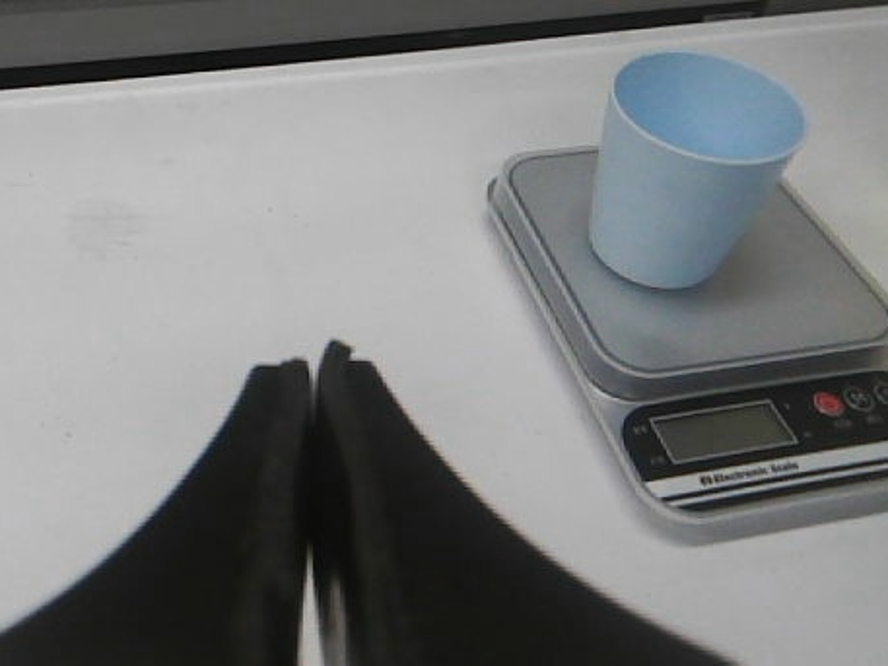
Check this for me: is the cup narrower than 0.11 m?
yes
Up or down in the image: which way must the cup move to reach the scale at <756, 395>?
down
